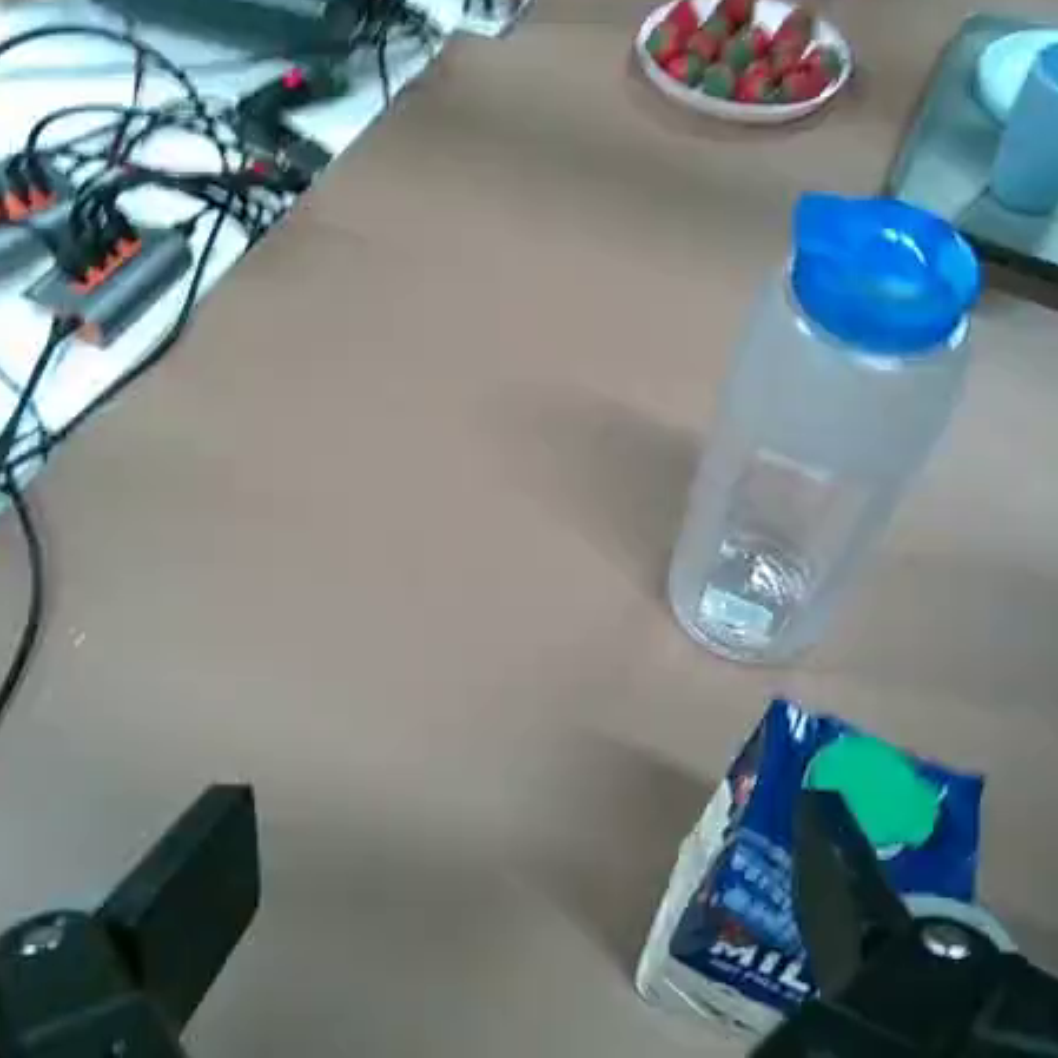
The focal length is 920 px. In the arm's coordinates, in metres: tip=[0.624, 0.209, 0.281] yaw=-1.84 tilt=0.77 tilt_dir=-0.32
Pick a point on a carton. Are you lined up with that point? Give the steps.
Carton: pixel (755, 875)
Spot straight below the gripper: (541, 1027)
Error right in the picture ≈ 0.060 m
Error up in the picture ≈ 0.018 m
Picture right, in the arm's axes = (cos(yaw), sin(yaw)) = (cos(-1.84), sin(-1.84)) = (-0.266, -0.964)
Picture up, in the arm's axes = (-sin(yaw), cos(yaw)) = (0.964, -0.266)
Move = error right × picture right + error up × picture up = 0.060 × (-0.266, -0.964) + 0.018 × (0.964, -0.266) = (0.001, -0.063) m
Goal = tip + move = (0.624, 0.209) + (0.001, -0.063) = (0.625, 0.146) m
Length of the move = √(0.001² + (-0.063)²) = 0.063 m
Lined up (within 0.02 m)? 0.063 ≥ 0.02, so no
